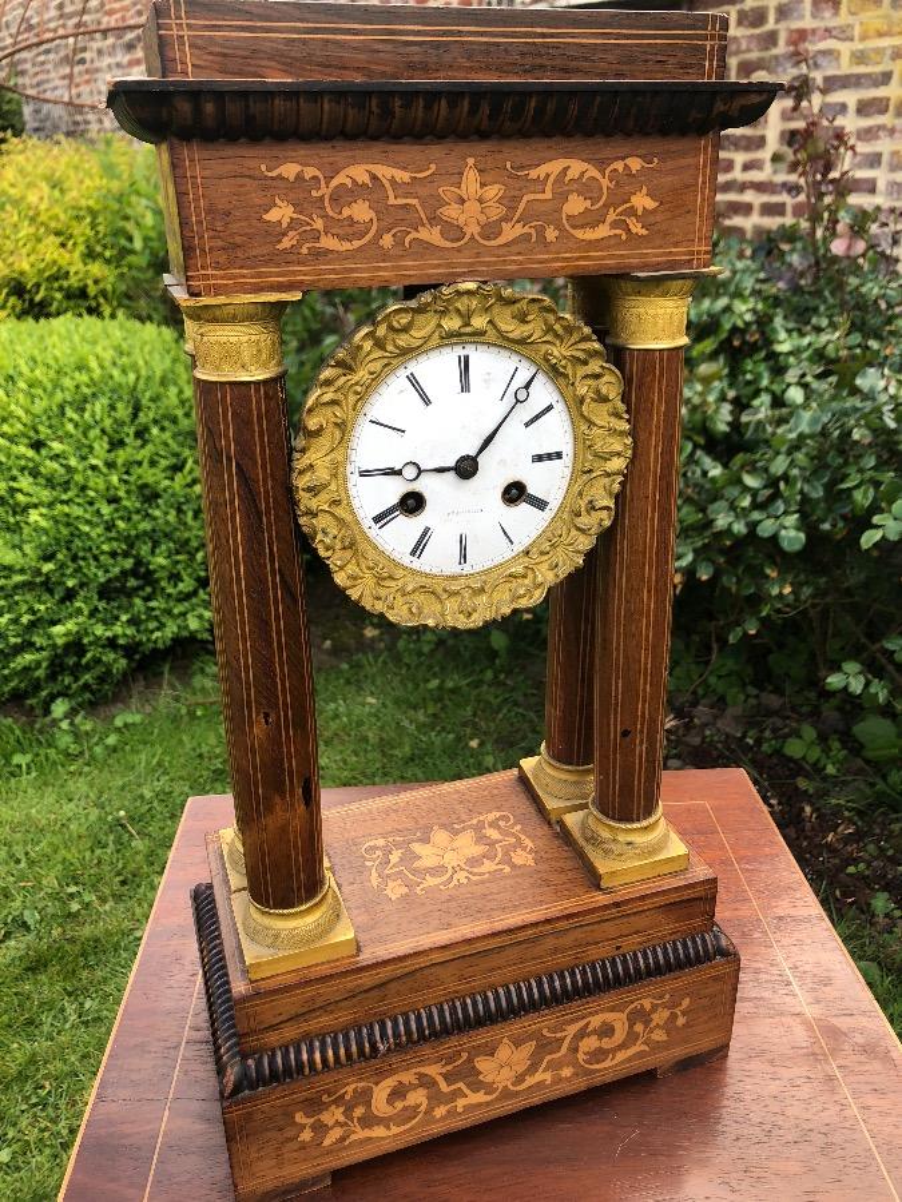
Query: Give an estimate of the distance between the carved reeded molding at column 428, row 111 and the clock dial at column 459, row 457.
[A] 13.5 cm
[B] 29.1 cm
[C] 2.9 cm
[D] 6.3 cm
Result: A
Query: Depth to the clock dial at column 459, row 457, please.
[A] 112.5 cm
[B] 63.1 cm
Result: B
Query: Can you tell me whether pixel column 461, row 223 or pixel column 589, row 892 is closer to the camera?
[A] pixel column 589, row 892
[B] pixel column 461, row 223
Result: B
